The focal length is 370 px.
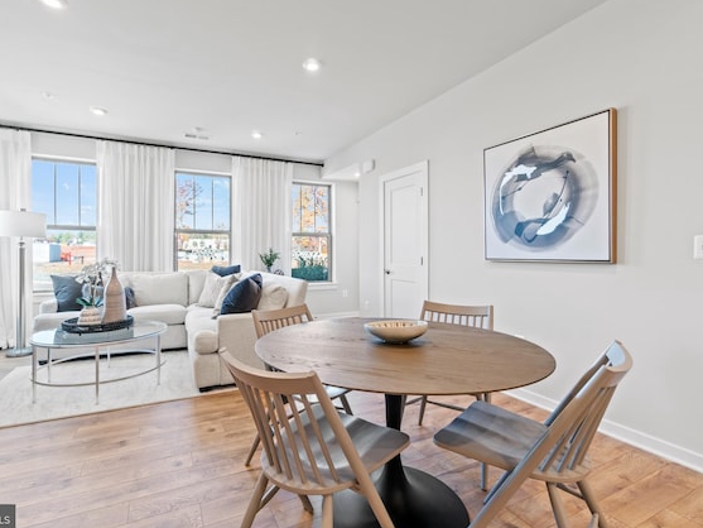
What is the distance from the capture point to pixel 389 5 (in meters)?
2.28

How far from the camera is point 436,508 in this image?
1.57 m

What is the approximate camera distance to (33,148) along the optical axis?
4.32m

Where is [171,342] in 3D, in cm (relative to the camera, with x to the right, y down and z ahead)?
(-206, 90, 414)

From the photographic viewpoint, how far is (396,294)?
435cm

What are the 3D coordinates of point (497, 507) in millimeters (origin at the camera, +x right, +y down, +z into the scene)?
(392, 656, 1033)

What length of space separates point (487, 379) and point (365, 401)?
1.83 m

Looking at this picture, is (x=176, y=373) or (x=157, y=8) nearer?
(x=157, y=8)

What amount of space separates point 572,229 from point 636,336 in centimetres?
72

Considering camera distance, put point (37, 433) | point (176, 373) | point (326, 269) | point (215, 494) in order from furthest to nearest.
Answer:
1. point (326, 269)
2. point (176, 373)
3. point (37, 433)
4. point (215, 494)

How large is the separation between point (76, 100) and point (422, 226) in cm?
364

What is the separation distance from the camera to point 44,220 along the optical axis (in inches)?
156

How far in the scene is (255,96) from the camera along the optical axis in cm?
356

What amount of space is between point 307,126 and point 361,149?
2.85ft

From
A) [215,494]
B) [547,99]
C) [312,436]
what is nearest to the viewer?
[312,436]

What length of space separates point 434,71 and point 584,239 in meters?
1.77

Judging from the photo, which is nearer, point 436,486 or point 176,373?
point 436,486

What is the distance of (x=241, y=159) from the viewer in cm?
551

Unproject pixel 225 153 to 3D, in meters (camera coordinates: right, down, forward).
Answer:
(-1.89, -1.64, 5.46)

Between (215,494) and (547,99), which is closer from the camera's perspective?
(215,494)

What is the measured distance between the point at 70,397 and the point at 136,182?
3.00 metres

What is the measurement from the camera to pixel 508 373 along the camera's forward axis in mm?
1215

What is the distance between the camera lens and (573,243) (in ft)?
8.21
